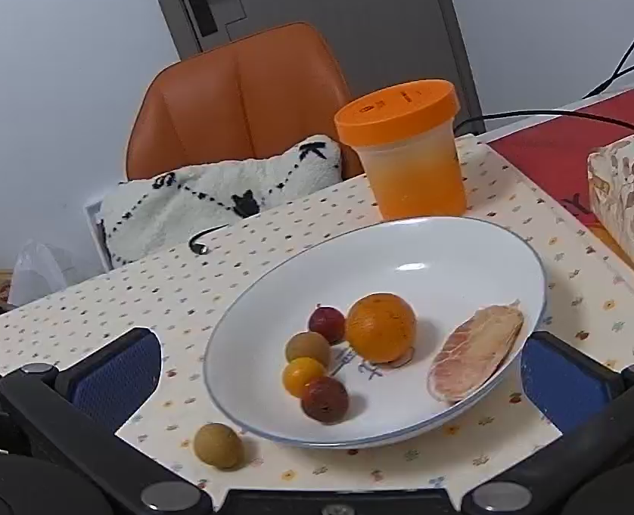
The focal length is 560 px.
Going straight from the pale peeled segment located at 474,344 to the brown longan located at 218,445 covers 0.145 m.
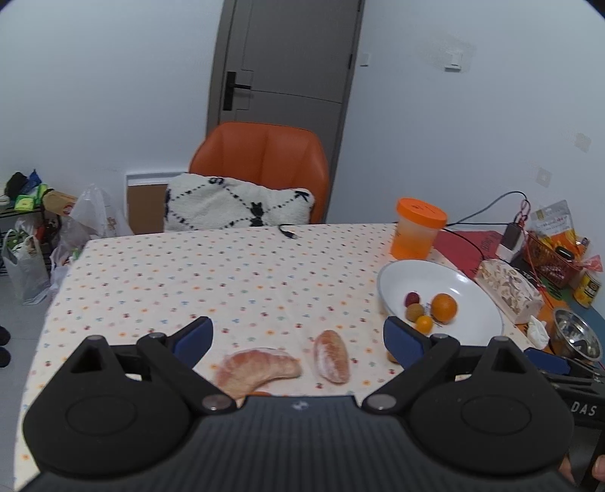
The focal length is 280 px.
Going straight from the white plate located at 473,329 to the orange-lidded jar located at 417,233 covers 0.196 m.
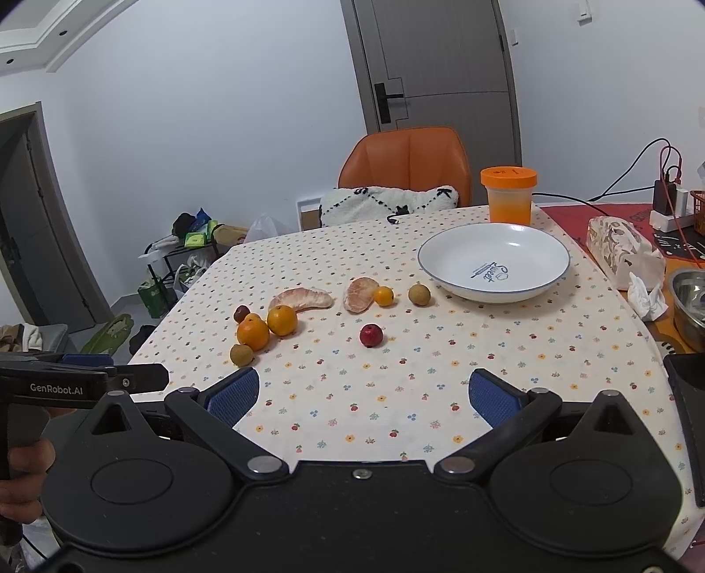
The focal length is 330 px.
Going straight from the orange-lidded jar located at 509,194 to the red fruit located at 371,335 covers 0.337 m.
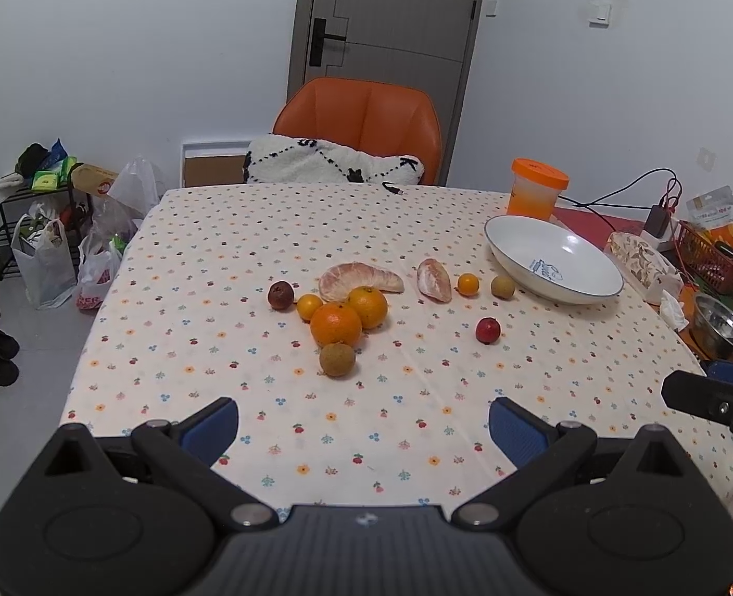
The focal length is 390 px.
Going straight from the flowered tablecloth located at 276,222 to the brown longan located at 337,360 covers 0.274 m.
